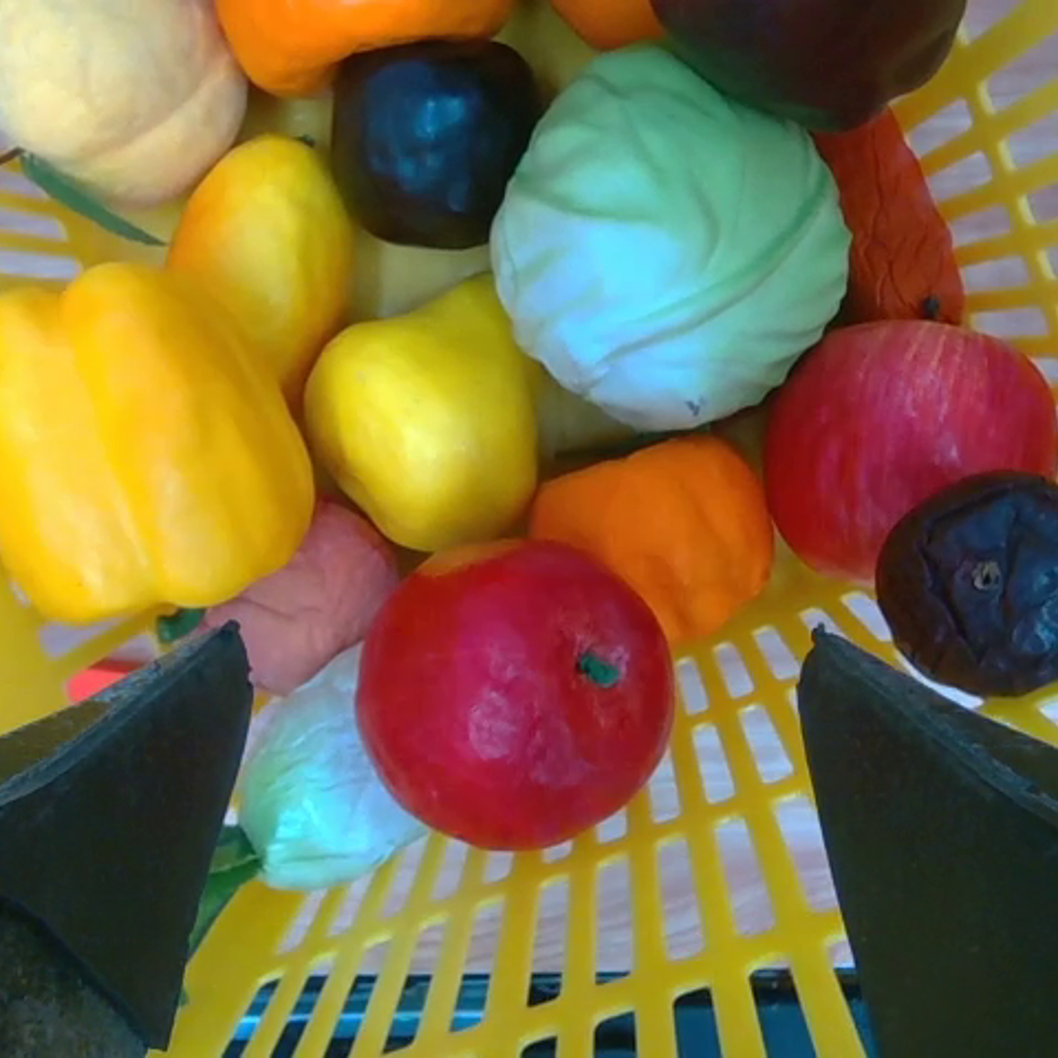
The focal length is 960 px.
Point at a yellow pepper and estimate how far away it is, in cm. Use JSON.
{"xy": [135, 439], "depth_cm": 21.2}
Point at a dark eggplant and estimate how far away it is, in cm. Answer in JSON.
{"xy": [435, 98], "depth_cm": 25.4}
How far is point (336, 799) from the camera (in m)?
0.24
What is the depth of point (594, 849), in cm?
23.0
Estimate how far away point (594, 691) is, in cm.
21.0
